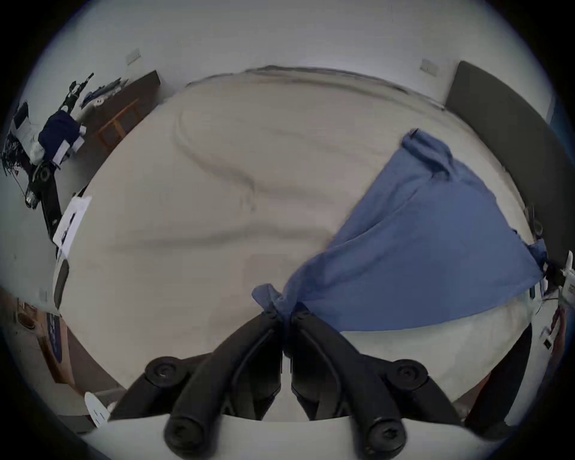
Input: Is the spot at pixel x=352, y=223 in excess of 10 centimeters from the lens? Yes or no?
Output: Yes.
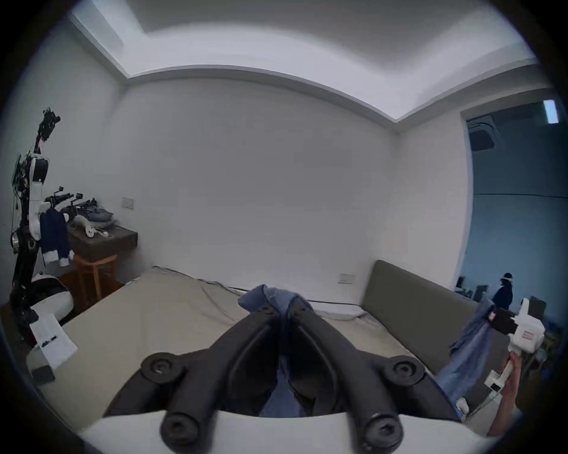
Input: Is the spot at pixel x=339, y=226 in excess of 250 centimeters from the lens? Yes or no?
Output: No.
